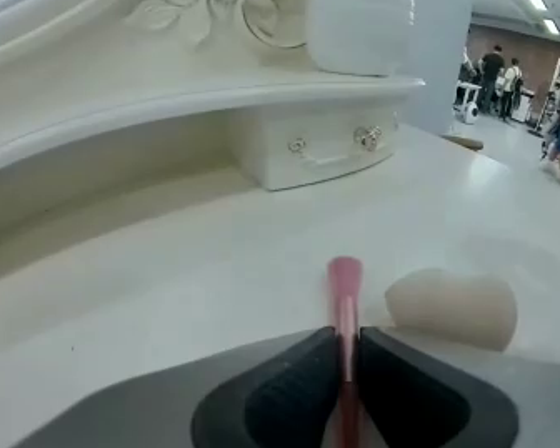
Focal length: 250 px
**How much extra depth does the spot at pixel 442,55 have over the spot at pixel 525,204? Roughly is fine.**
about 9 inches

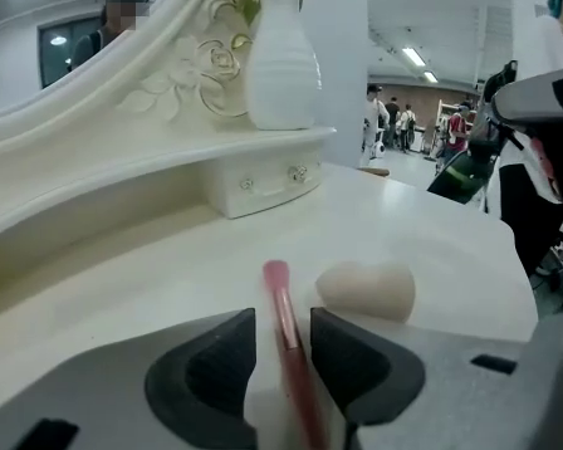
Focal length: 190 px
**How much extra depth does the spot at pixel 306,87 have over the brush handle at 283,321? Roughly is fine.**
about 3 inches

